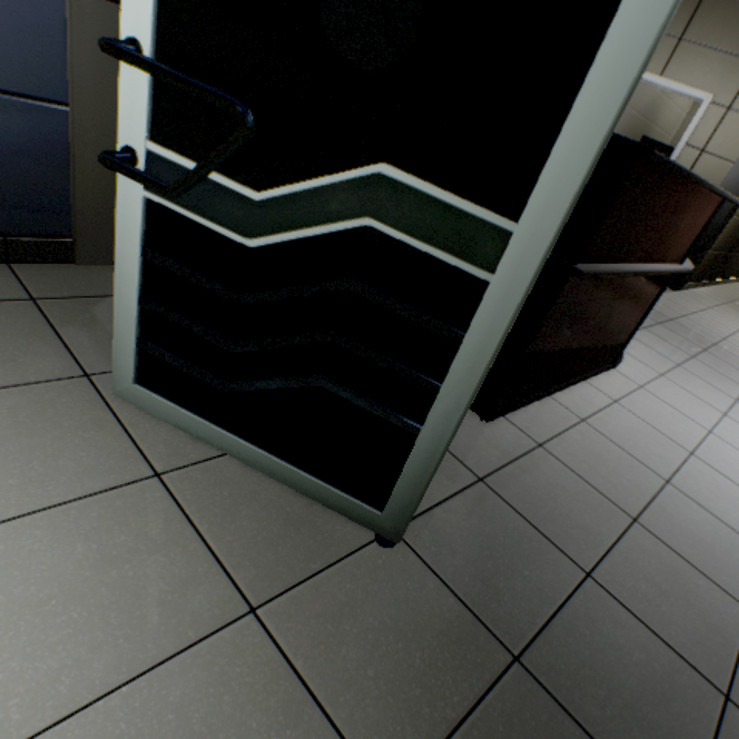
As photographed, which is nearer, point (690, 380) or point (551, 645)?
point (551, 645)

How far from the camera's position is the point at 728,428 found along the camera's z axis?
3.11 m

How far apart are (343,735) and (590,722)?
25.6 inches

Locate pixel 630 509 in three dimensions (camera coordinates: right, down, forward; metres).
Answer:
(1.12, 0.60, 1.98)

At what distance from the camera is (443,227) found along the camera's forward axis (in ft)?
3.46

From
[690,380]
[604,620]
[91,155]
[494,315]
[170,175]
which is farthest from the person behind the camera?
[690,380]

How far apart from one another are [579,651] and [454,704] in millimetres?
458

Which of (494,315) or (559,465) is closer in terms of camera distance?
(494,315)

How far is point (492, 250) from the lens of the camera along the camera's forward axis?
1033mm

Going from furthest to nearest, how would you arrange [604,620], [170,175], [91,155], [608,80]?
[91,155]
[604,620]
[170,175]
[608,80]

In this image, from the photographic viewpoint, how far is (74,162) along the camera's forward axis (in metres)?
2.08

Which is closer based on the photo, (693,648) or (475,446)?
(693,648)

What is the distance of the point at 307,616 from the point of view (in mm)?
1192

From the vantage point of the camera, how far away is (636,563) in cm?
170

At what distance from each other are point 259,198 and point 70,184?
1.36m

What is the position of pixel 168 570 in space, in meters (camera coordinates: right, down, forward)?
(-0.48, 0.49, 1.20)

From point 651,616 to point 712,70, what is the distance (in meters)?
7.28

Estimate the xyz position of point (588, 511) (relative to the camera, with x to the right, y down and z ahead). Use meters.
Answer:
(0.89, 0.58, 1.88)

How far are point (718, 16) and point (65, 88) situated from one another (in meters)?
7.46

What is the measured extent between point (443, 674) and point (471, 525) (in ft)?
1.80

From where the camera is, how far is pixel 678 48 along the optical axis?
251 inches

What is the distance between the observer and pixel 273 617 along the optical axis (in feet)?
3.83

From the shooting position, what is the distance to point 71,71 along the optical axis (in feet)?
6.32
